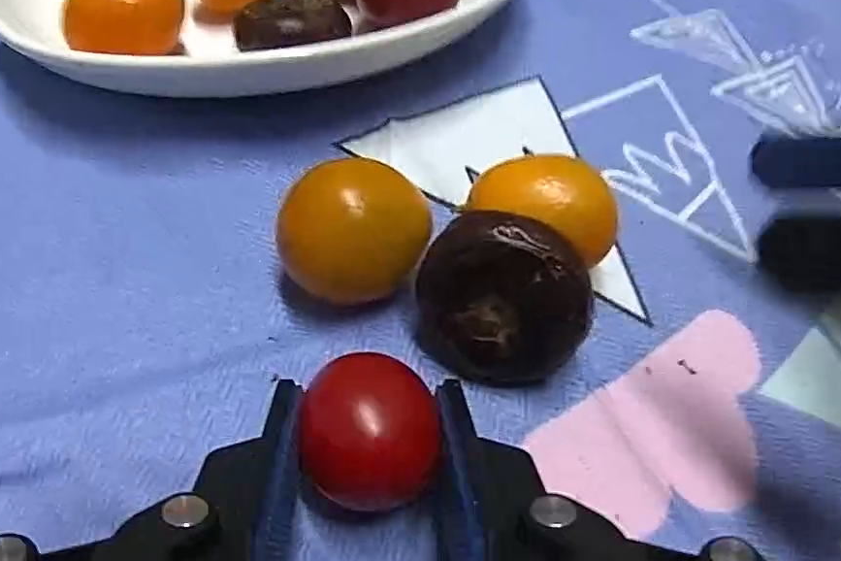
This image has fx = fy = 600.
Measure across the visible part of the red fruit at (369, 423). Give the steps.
Real size: about 3.2 cm
Edge pixels: (369, 351), (369, 513)
Apparent size = 513 - 351 = 162 px
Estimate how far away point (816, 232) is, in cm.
8.8
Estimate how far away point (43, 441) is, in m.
0.13
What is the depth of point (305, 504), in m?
0.12
